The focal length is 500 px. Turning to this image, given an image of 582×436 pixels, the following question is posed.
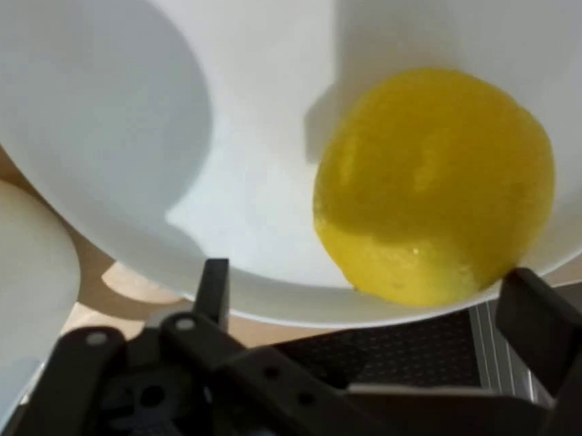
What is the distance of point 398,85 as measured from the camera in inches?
6.09

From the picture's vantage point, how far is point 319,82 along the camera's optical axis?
178 millimetres

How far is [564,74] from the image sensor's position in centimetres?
17.4

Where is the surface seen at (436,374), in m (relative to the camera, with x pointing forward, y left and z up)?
(1.188, -0.346, -0.372)

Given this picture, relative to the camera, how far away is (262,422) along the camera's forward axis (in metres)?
0.084

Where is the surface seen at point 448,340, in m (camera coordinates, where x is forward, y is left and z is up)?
(1.145, -0.361, -0.282)

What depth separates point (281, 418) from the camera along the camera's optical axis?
0.080 metres

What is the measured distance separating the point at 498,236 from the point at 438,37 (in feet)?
0.237

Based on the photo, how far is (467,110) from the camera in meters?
0.144

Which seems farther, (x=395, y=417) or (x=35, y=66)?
(x=35, y=66)

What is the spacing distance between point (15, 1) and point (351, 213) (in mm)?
133

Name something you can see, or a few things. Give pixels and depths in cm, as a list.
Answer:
- round white plate (251, 145): 18.8 cm
- bright yellow lemon (434, 185): 14.3 cm

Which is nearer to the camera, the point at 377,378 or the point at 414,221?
the point at 414,221

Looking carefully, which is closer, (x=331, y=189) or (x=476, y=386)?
(x=331, y=189)

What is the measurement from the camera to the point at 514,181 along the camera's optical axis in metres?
0.143

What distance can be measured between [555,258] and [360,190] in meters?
0.086

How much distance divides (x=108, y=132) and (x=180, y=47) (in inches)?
1.67

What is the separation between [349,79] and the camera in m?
0.177
